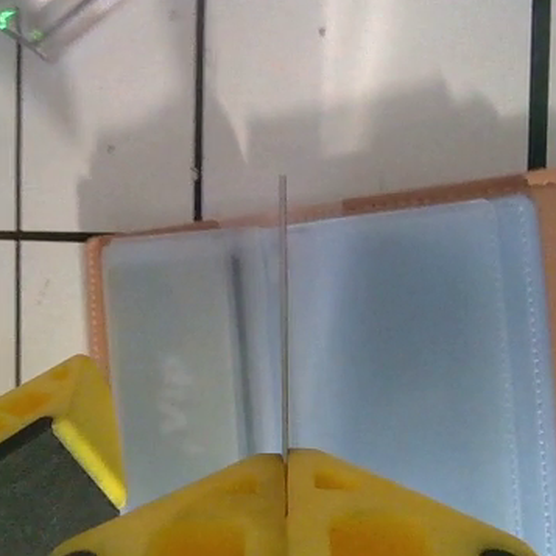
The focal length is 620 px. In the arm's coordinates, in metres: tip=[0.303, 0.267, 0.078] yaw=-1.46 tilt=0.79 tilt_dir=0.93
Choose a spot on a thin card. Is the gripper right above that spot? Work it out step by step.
Thin card: pixel (284, 316)
Where the gripper would land: (438, 416)
Error right in the image ~ -0.039 m
Error up in the image ~ 0.022 m
Image right, in the arm's axes = (cos(yaw), sin(yaw)) = (cos(-1.46), sin(-1.46)) = (0.111, -0.994)
Image up, in the arm's axes = (-sin(yaw), cos(yaw)) = (0.994, 0.111)
Move = error right * image right + error up * image up = -0.039 * (0.111, -0.994) + 0.022 * (0.994, 0.111) = (0.018, 0.041) m
Goal = tip + move = (0.303, 0.267) + (0.018, 0.041) = (0.321, 0.308) m
Distance to move = sqrt(0.018**2 + 0.041**2) = 0.045 m
Lined up (within 0.02 m)? 0.045 >= 0.02, so no
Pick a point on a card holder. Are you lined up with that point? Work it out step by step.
Card holder: pixel (427, 334)
Where the gripper would land: (438, 416)
Error right in the image ~ -0.002 m
Error up in the image ~ 0.018 m
Image right, in the arm's axes = (cos(yaw), sin(yaw)) = (cos(-1.46), sin(-1.46)) = (0.111, -0.994)
Image up, in the arm's axes = (-sin(yaw), cos(yaw)) = (0.994, 0.111)
Move = error right * image right + error up * image up = -0.002 * (0.111, -0.994) + 0.018 * (0.994, 0.111) = (0.018, 0.004) m
Goal = tip + move = (0.303, 0.267) + (0.018, 0.004) = (0.321, 0.271) m
Distance to move = sqrt(0.018**2 + 0.004**2) = 0.018 m
Lined up (within 0.02 m)? 0.018 < 0.02, so yes
